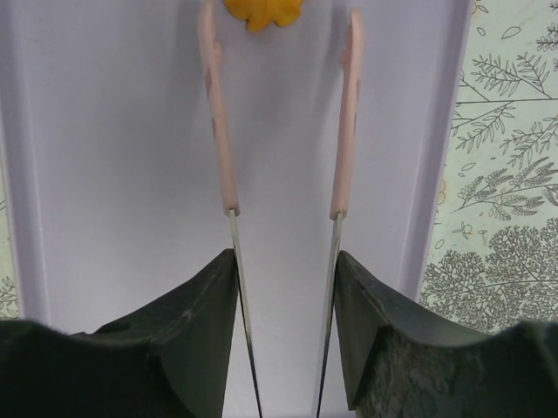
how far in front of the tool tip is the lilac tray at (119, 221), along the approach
Roughly 4.3 cm.
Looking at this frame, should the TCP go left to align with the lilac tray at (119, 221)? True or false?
True.
